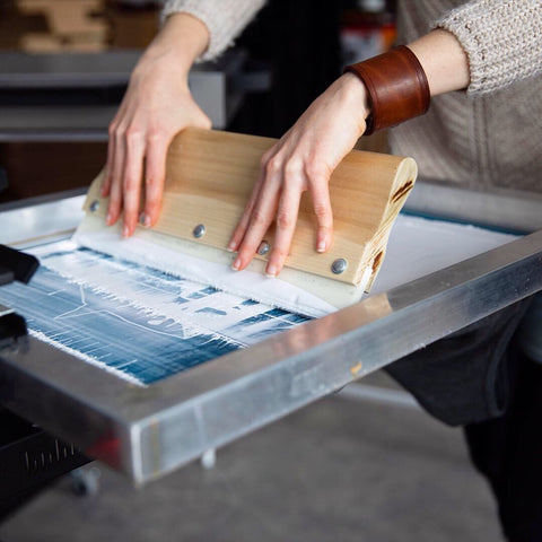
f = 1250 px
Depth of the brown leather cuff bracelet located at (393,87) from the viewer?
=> 124.9 cm
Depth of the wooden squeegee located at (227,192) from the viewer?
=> 130.6 cm
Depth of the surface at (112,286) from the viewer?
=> 124.8 cm
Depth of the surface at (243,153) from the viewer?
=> 131.4 cm
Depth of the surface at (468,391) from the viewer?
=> 148.0 cm
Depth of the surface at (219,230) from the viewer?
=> 128.7 cm
